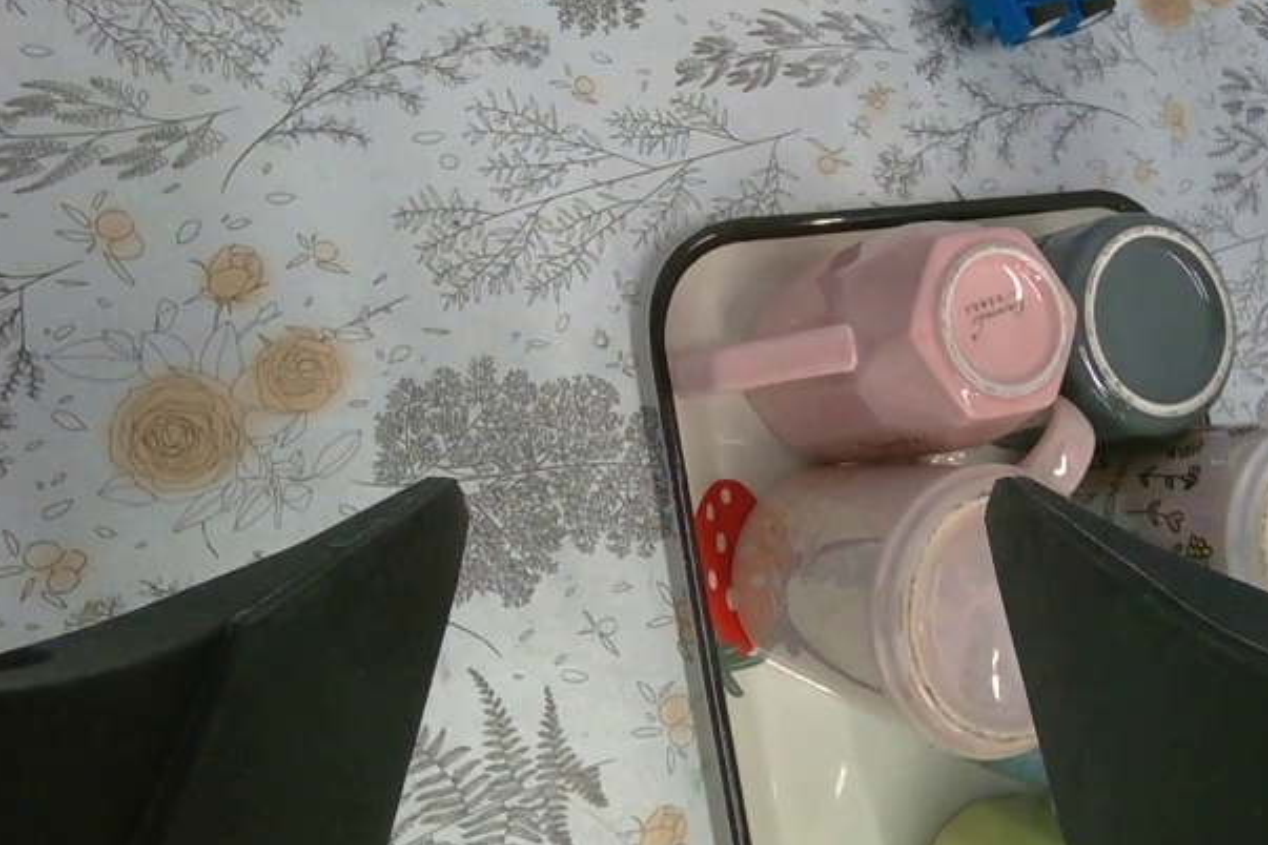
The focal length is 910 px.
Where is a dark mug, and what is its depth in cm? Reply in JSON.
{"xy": [1138, 272], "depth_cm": 32.9}
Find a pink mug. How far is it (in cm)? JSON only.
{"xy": [898, 362], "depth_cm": 27.4}
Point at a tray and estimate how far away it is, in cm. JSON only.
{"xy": [835, 791], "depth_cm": 35.7}
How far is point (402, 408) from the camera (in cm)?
32.0
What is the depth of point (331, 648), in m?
0.099
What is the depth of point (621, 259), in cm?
35.4
